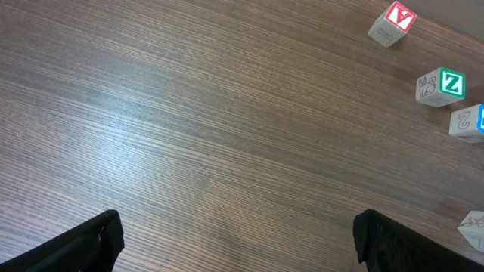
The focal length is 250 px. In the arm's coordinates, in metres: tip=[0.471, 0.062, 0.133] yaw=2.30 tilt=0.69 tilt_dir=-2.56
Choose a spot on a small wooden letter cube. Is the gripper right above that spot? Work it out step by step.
Small wooden letter cube: at (466, 129)
Spot straight below the gripper: (224, 204)
Offset right in the picture: about 0.258 m
Offset up in the picture: about 0.078 m
Picture right, in the arm's axes = (cos(yaw), sin(yaw)) = (cos(2.30), sin(2.30)) = (-0.666, 0.746)
Picture up, in the arm's axes = (-sin(yaw), cos(yaw)) = (-0.746, -0.666)
Move = offset right * picture right + offset up * picture up = 0.258 * (-0.666, 0.746) + 0.078 * (-0.746, -0.666) = (-0.230, 0.141) m
Goal = tip + move = (0.471, 0.062) + (-0.230, 0.141) = (0.241, 0.203) m
Length of the move = sqrt((-0.230)^2 + 0.141^2) = 0.270 m
Lined up (within 0.02 m)? 0.270 >= 0.02, so no
